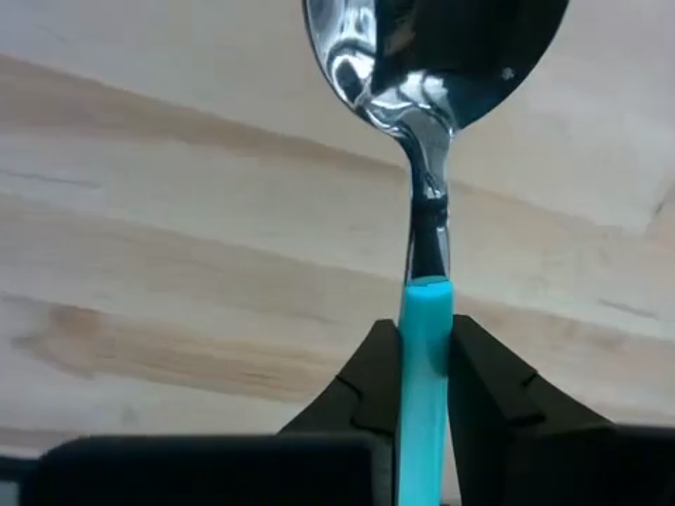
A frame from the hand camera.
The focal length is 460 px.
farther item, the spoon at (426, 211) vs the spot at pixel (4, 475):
The spot at pixel (4, 475)
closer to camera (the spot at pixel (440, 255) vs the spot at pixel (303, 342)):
The spot at pixel (440, 255)
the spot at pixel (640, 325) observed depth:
20.1 cm
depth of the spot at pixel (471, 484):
7.1 cm
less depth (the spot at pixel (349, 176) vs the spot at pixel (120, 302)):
The spot at pixel (349, 176)
